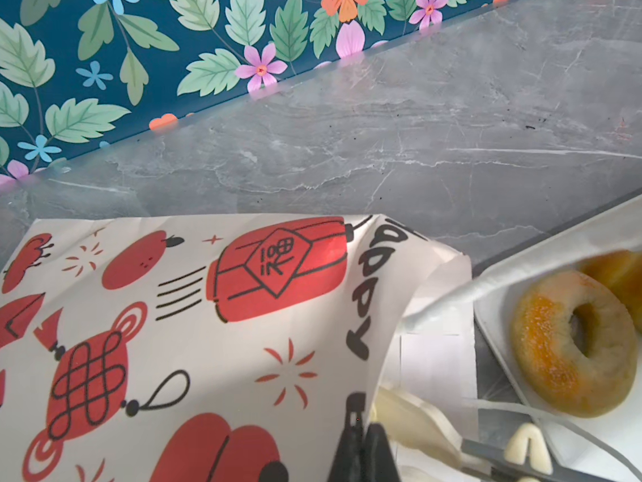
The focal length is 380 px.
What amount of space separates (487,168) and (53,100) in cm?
44.6

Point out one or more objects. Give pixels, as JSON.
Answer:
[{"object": "ring doughnut", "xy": [573, 343]}]

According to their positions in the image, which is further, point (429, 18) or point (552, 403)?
point (429, 18)

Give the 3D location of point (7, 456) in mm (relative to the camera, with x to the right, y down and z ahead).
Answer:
(-116, 75, 160)

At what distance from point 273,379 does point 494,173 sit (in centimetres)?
32.2

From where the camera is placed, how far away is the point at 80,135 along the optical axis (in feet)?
1.498

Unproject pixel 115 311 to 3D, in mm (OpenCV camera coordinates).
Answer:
(-88, 28, 179)

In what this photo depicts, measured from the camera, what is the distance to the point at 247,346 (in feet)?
0.450

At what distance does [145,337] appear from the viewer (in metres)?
0.161

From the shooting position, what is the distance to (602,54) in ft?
1.405

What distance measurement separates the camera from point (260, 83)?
1.605ft

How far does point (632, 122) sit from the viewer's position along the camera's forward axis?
372mm

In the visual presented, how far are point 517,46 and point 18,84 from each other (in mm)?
548

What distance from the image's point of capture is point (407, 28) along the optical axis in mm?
511

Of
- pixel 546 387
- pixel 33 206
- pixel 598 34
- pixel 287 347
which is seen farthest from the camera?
pixel 598 34

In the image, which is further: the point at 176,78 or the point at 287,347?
the point at 176,78

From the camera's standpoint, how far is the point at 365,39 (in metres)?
0.499

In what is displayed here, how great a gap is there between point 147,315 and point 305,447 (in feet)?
0.304
